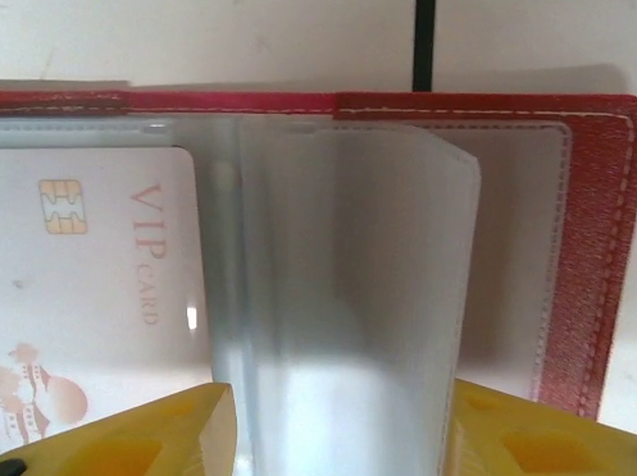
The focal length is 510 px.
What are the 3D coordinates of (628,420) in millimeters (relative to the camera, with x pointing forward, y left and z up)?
(120, -74, -43)

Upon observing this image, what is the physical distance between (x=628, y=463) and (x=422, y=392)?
0.147ft

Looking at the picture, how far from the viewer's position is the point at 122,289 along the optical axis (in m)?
0.107

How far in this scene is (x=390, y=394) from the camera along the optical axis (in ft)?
0.356

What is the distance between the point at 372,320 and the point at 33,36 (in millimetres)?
89

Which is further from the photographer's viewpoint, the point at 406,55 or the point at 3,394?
the point at 3,394

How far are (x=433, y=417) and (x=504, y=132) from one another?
5.3 cm

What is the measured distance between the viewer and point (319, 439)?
0.382 feet

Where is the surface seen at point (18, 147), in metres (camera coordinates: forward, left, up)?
(0.098, 0.059, 0.018)

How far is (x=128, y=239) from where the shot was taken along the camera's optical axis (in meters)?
0.103

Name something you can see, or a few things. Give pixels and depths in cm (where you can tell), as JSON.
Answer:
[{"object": "white VIP credit card", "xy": [74, 282], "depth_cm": 10.7}, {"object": "loose clear sleeve leaf", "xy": [344, 320]}, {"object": "card holder", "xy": [606, 282], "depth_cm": 10.0}]

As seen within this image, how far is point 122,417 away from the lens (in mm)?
77

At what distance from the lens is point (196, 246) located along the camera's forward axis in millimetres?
103

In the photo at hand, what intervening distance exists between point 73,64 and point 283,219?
5.3 cm

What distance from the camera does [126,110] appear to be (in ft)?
0.330

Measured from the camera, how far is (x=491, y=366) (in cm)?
10.9
